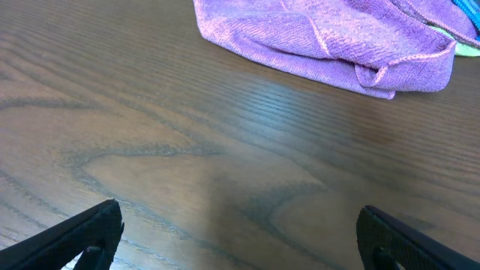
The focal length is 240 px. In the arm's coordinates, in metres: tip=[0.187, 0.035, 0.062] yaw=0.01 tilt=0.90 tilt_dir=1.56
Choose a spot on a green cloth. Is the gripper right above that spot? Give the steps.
Green cloth: at (463, 49)
Where the gripper would land: (234, 237)
Offset right in the image: about 0.223 m
Offset up in the image: about 0.172 m
Image right, in the arm's axes = (cos(yaw), sin(yaw)) = (cos(0.01), sin(0.01)) = (1.000, 0.010)
Image up, in the arm's axes = (-sin(yaw), cos(yaw)) = (-0.010, 1.000)
Move = offset right * image right + offset up * image up = 0.223 * (1.000, 0.010) + 0.172 * (-0.010, 1.000) = (0.221, 0.174) m
Goal = tip + move = (0.187, 0.035) + (0.221, 0.174) = (0.408, 0.209) m
Distance to move = sqrt(0.221^2 + 0.174^2) = 0.281 m
Lined up (within 0.02 m)? 0.281 >= 0.02, so no
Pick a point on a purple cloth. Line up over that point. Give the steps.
Purple cloth: at (358, 45)
Where the gripper would land: (234, 237)
Offset right in the image: about 0.095 m
Offset up in the image: about 0.137 m
Image right, in the arm's axes = (cos(yaw), sin(yaw)) = (cos(0.01), sin(0.01)) = (1.000, 0.010)
Image up, in the arm's axes = (-sin(yaw), cos(yaw)) = (-0.010, 1.000)
Move = offset right * image right + offset up * image up = 0.095 * (1.000, 0.010) + 0.137 * (-0.010, 1.000) = (0.094, 0.138) m
Goal = tip + move = (0.187, 0.035) + (0.094, 0.138) = (0.281, 0.173) m
Distance to move = sqrt(0.094^2 + 0.138^2) = 0.167 m
Lined up to begin with (within 0.02 m)? 0.167 >= 0.02, so no
